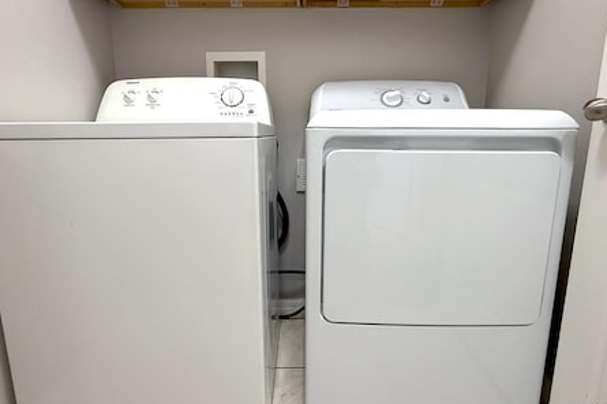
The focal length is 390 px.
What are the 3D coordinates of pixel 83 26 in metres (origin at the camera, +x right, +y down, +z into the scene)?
(-0.80, -0.63, 1.49)

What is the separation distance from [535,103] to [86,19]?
163 cm

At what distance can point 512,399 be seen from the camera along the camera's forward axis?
3.43 ft

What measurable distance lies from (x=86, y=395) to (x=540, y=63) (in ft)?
5.57

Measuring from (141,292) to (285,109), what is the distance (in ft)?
3.58

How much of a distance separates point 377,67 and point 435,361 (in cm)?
124

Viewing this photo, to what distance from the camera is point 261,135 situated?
0.94 m

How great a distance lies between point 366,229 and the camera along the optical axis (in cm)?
97

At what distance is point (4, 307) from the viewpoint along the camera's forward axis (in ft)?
3.11

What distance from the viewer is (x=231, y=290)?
0.93 meters

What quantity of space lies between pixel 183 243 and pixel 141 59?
46.7 inches

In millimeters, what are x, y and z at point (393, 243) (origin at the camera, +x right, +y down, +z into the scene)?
(226, 107, 975)

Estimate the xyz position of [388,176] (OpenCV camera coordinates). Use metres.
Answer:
(0.20, -0.06, 0.95)

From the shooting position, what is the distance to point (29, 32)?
3.81 feet

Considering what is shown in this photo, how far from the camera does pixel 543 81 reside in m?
1.31

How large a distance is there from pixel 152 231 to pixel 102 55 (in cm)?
109

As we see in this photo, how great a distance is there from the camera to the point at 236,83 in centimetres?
145

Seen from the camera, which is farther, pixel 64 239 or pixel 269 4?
pixel 269 4

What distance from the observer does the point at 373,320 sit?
102cm

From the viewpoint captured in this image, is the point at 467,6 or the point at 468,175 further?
the point at 467,6

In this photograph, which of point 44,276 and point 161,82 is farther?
point 161,82
